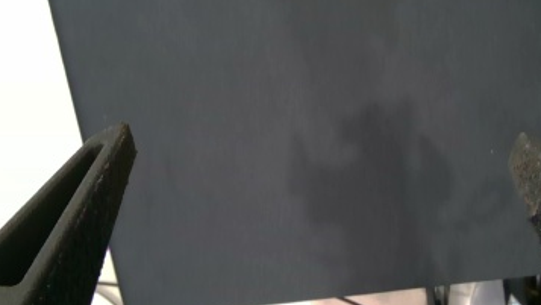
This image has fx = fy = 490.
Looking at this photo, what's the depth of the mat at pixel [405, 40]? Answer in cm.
approx. 40.1 cm
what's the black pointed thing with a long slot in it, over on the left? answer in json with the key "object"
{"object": "gripper finger"}
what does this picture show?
a close view of a plain dark grey surface with a soft shadow on it, with gripper fingers poking in from the left and right edges.
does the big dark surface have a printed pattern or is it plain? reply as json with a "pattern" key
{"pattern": "plain"}
